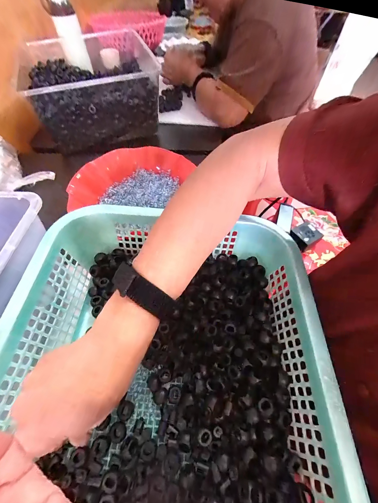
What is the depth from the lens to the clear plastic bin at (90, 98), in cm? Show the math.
Edge pixels: (17, 89), (158, 89)
Real size across the view ≈ 34.2 cm
Size in the image = 158 - 17 = 141 px
Focal length ≈ 230 px
Depth = focal length × real size / size in the image = 230 × 34.2 / 141 = 55.8 cm
